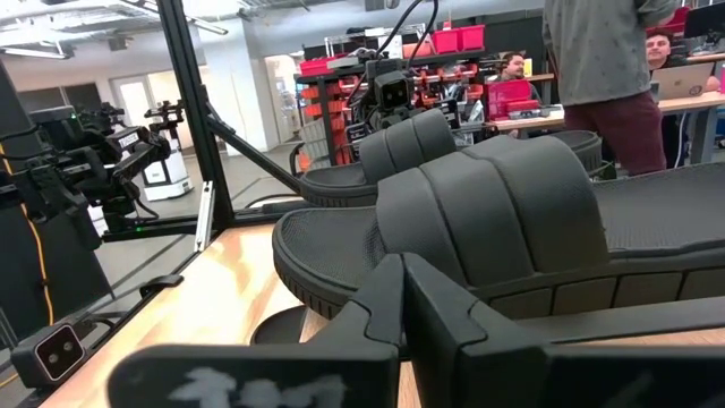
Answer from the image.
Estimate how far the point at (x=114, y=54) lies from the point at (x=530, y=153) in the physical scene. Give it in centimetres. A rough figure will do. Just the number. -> 544
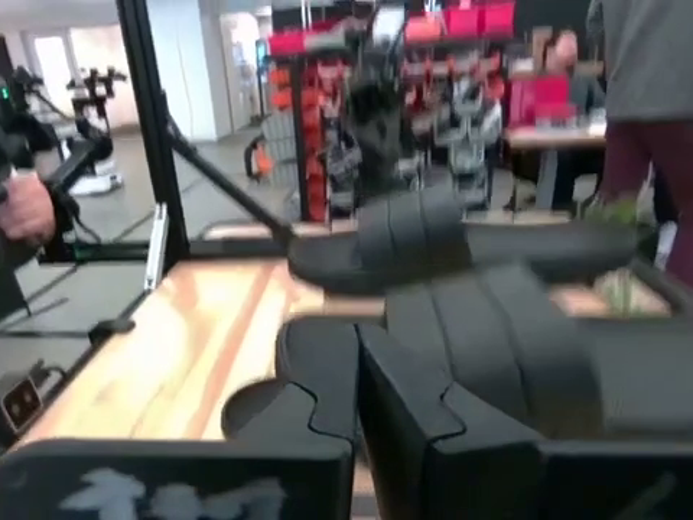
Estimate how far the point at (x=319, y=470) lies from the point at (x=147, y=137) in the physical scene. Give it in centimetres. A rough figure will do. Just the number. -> 78
